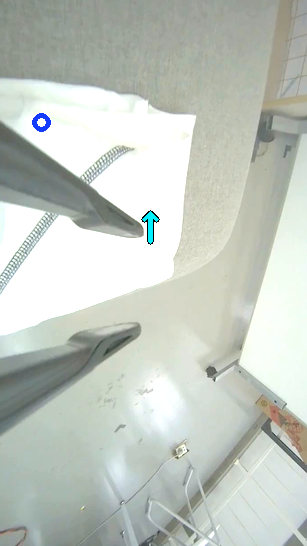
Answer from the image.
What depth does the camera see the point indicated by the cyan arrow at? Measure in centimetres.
20.9cm, roughly.

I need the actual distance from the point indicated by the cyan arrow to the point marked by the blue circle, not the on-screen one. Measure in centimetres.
approx 10.6cm

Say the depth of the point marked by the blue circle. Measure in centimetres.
Depth: 15.1cm.

